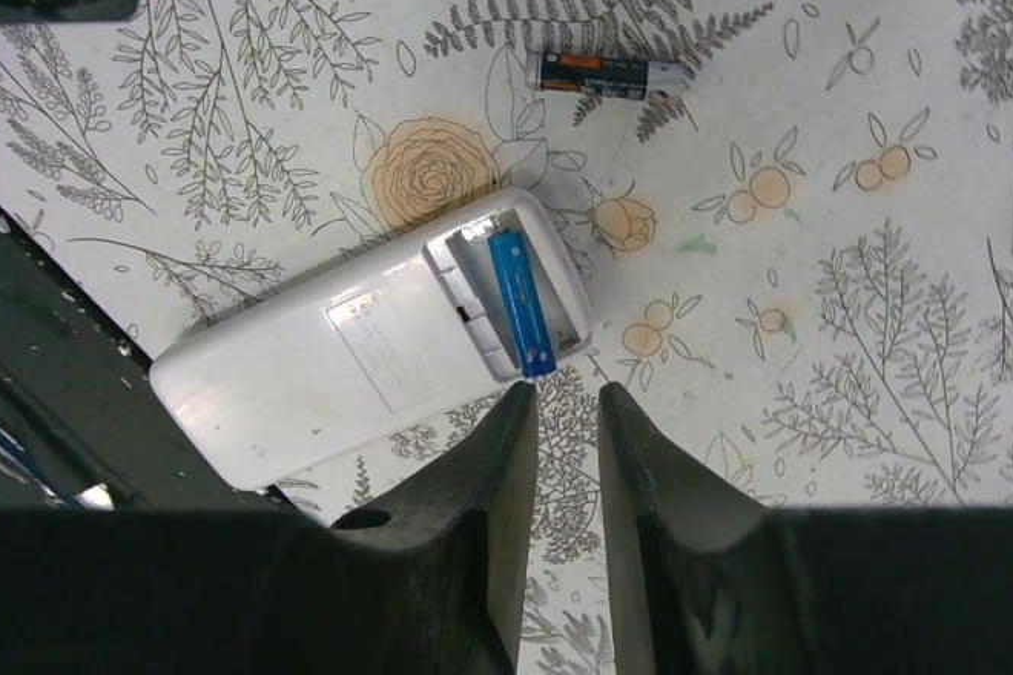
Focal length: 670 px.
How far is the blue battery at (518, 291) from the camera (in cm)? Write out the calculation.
Physical size ≈ 4.2 cm
Edge pixels: (503, 232), (540, 374)
Size in the image = sqrt((540 - 503)^2 + (374 - 232)^2) = 147 px
Depth = focal length * physical size / size in the image = 670 * 4.2 / 147 = 19.1 cm
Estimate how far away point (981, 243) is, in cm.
20.3
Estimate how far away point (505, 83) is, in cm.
18.5
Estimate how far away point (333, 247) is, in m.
0.203
